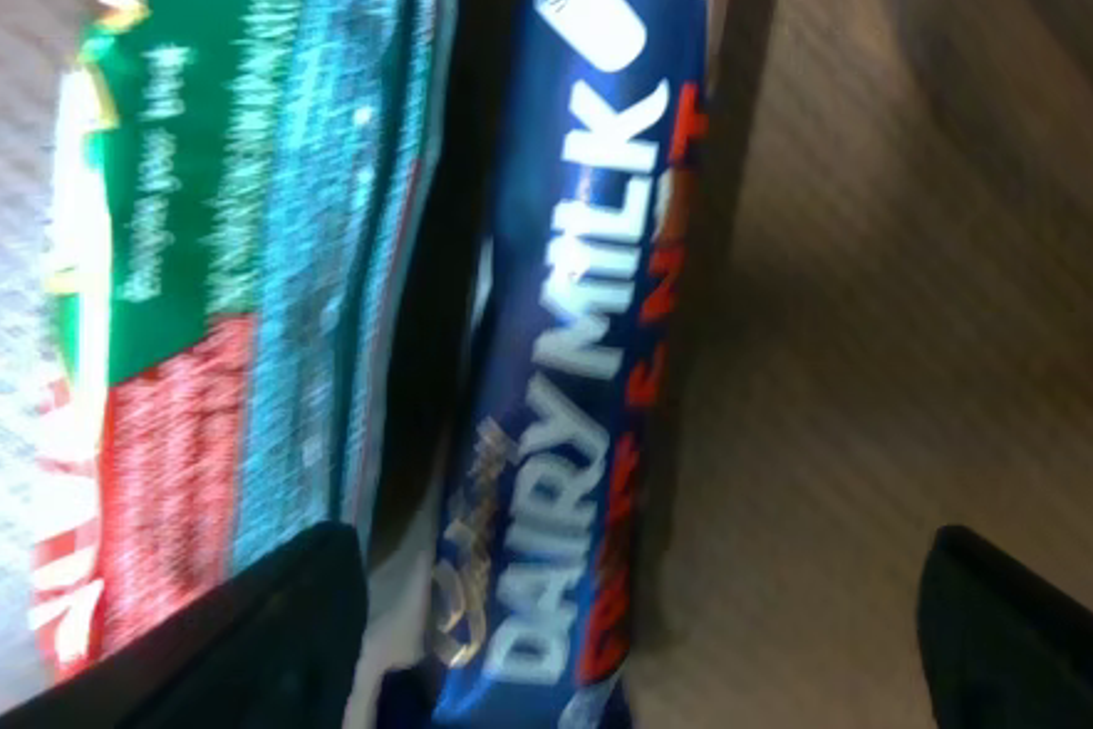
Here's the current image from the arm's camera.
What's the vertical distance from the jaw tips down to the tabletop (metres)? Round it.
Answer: around 0.03 m
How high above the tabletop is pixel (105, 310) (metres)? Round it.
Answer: around 0.03 m
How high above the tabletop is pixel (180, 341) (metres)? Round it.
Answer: around 0.03 m
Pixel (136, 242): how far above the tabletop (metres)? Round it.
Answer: around 0.03 m
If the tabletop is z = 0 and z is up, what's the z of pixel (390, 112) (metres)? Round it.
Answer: around 0.02 m
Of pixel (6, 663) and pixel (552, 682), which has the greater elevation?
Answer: pixel (552, 682)
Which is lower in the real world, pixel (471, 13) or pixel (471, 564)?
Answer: pixel (471, 13)
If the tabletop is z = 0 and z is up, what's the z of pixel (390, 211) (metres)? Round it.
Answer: around 0.02 m
